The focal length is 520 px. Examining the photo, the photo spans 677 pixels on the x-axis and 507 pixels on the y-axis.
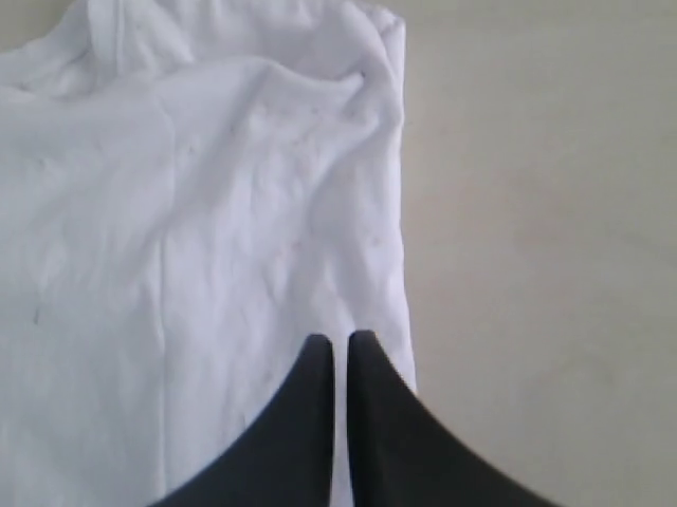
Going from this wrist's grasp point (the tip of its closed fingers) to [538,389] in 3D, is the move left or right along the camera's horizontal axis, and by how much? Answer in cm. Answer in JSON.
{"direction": "right", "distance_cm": 7.6}

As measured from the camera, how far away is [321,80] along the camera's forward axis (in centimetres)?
22.9

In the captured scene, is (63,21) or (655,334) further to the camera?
(63,21)

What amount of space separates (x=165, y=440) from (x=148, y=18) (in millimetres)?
207

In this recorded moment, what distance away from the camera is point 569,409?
19.7 cm

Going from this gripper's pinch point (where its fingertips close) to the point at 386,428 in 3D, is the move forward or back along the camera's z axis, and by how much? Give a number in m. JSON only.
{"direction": "back", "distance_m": 0.042}

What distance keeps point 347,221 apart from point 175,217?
90 mm

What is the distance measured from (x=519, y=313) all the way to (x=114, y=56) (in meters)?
0.233

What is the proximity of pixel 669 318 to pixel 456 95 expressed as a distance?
11.7 cm

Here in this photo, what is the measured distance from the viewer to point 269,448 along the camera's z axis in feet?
0.240

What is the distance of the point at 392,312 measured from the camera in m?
0.220

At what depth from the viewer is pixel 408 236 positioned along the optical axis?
22.2 cm

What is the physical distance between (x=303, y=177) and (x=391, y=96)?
51 mm

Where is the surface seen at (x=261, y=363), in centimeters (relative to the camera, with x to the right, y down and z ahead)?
(-3.3, 5.8, 23.3)

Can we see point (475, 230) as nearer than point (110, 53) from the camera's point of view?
Yes

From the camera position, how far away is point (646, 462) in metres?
0.187

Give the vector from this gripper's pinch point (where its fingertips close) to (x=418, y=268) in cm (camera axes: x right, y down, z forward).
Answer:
(3.3, -1.9, 9.9)

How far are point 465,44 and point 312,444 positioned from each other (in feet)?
0.636

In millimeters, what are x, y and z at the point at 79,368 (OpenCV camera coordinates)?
(-129, 68, 264)

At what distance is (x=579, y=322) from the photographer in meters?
0.199

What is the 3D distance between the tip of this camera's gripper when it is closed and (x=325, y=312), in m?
0.102

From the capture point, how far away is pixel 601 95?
20.4 cm

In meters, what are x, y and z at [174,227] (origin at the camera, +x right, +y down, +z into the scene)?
(-0.079, -0.003, 0.253)

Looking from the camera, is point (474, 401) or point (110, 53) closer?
point (474, 401)

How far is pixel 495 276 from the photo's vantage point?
21.0 cm
